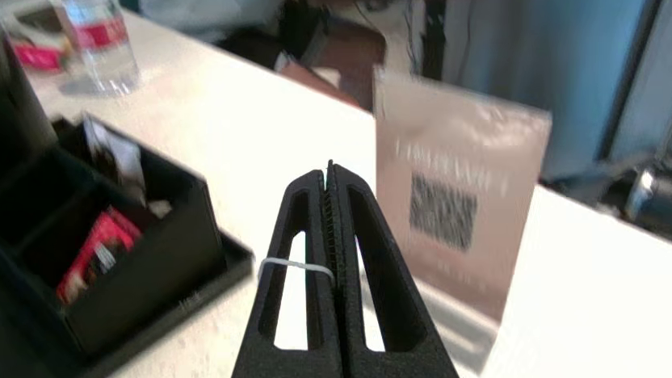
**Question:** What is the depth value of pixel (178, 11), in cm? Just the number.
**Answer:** 110.6

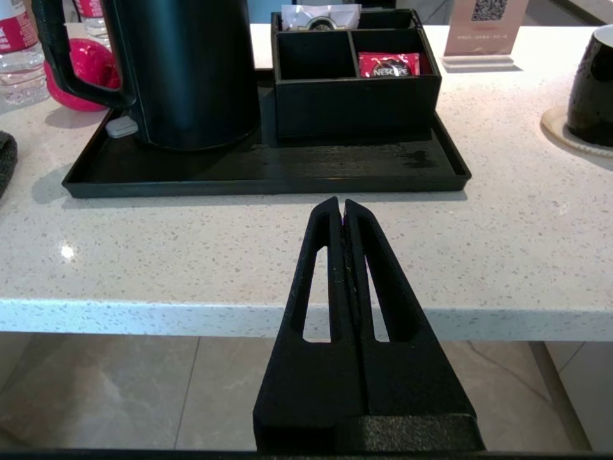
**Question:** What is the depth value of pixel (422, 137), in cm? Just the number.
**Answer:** 43.4

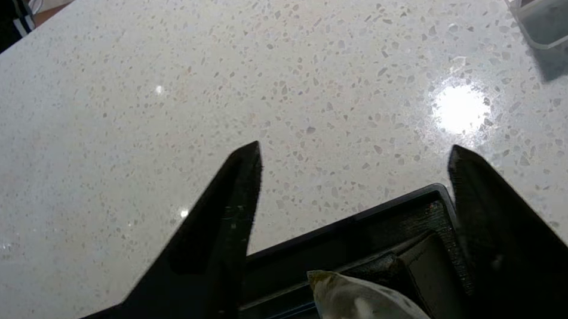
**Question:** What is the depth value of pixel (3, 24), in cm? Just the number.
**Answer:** 81.8

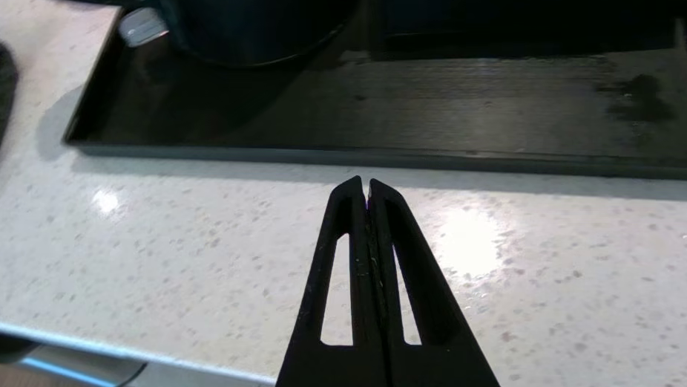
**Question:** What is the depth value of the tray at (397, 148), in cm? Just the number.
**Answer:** 25.4

